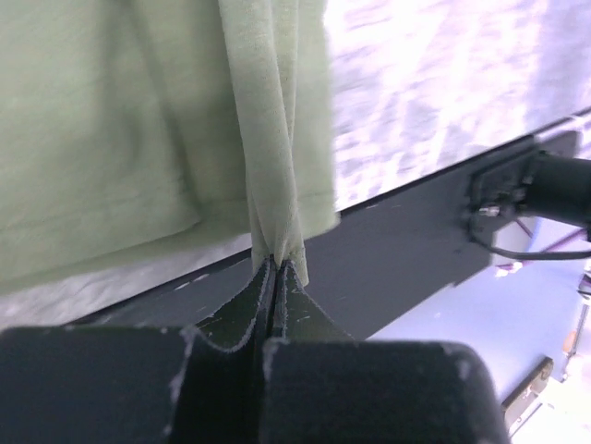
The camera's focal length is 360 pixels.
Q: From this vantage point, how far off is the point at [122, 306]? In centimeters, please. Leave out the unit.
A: 18.4
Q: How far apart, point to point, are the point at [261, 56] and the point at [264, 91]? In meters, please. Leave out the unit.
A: 0.016
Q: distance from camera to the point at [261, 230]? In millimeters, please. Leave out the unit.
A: 153
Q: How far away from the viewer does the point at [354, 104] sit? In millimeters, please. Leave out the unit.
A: 228
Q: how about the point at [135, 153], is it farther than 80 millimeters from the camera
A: yep
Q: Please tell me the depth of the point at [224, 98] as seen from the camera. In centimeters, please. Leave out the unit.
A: 18.0
